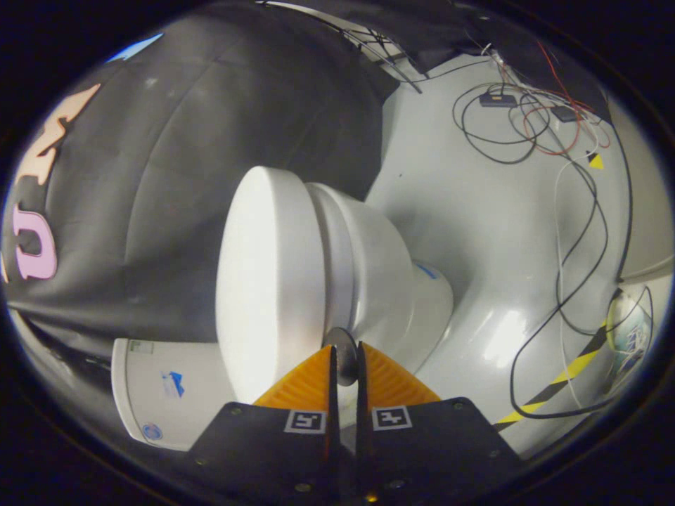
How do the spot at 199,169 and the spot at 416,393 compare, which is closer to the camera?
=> spot at 416,393
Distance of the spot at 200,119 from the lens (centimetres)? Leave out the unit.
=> 40.1
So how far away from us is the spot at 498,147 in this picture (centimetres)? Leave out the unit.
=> 42.8
